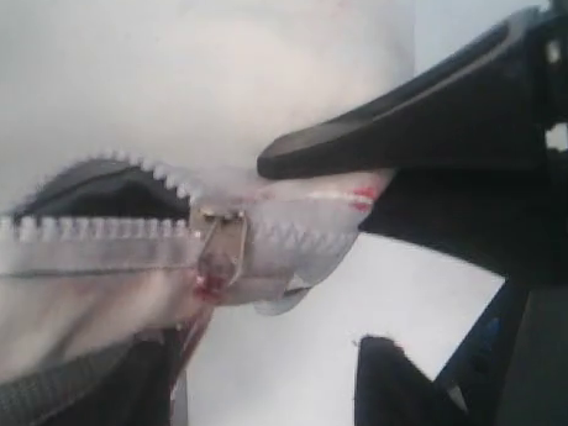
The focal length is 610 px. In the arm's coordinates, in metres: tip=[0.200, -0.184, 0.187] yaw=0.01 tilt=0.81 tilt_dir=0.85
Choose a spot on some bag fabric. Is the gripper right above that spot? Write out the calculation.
Bag fabric: at (108, 57)
Spot straight below the gripper: (10, 357)
Gap right in the image: about 0.016 m
Gap up in the image: about 0.129 m
Image right, in the arm's axes = (cos(yaw), sin(yaw)) = (cos(0.01), sin(0.01)) = (1.000, 0.010)
Image up, in the arm's axes = (-sin(yaw), cos(yaw)) = (-0.010, 1.000)
Move = gap right * image right + gap up * image up = 0.016 * (1.000, 0.010) + 0.129 * (-0.010, 1.000) = (0.015, 0.129) m
Goal = tip + move = (0.200, -0.184) + (0.015, 0.129) = (0.215, -0.055) m
Length of the move = sqrt(0.015^2 + 0.129^2) = 0.130 m
Lined up (within 0.02 m)? 0.130 >= 0.02, so no
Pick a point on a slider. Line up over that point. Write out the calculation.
Slider: at (220, 246)
Spot straight below the gripper: (10, 357)
Gap right in the image: about -0.005 m (as if seen from straight overhead; perspective puts the point's pixel right of the landing spot)
Gap up in the image: about 0.027 m
Image right, in the arm's axes = (cos(yaw), sin(yaw)) = (cos(0.01), sin(0.01)) = (1.000, 0.010)
Image up, in the arm's axes = (-sin(yaw), cos(yaw)) = (-0.010, 1.000)
Move = gap right * image right + gap up * image up = -0.005 * (1.000, 0.010) + 0.027 * (-0.010, 1.000) = (-0.005, 0.027) m
Goal = tip + move = (0.200, -0.184) + (-0.005, 0.027) = (0.195, -0.157) m
Length of the move = sqrt((-0.005)^2 + 0.027^2) = 0.027 m
Lined up before moving (within 0.02 m)? 0.027 >= 0.02, so no
